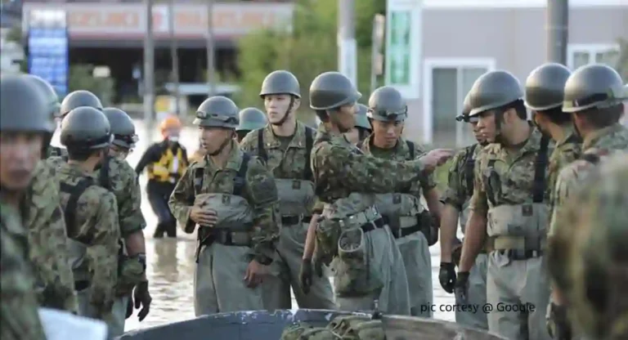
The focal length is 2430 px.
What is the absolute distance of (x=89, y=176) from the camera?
13.6 metres

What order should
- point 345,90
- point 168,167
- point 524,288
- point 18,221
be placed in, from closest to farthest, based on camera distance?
1. point 18,221
2. point 524,288
3. point 345,90
4. point 168,167

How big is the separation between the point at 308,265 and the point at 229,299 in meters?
1.11

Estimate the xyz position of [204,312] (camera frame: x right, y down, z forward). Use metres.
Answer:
(-0.75, 0.97, 16.44)

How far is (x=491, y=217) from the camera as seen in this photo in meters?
13.7

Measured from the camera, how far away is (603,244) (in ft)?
17.9

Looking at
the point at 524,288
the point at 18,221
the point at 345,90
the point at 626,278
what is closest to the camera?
the point at 626,278

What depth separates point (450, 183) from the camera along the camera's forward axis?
16.8 meters

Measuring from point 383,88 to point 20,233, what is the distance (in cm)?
911

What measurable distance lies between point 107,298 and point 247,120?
21.9ft

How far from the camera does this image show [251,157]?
1636cm

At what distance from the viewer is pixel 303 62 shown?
7987 cm

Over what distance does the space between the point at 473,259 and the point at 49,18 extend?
46.1m

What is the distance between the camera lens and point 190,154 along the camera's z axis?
5612 cm

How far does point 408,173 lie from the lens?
15.4 metres

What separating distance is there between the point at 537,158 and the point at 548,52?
1101 centimetres

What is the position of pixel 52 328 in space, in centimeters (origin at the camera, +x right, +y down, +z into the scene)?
(-85, 52, 788)

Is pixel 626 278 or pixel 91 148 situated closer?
pixel 626 278

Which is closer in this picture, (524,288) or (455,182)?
(524,288)

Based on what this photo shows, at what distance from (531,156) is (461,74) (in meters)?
46.5

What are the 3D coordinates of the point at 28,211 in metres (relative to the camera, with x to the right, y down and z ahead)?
(-1.13, 0.16, 9.55)

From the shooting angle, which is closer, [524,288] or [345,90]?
[524,288]

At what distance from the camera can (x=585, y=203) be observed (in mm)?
5645
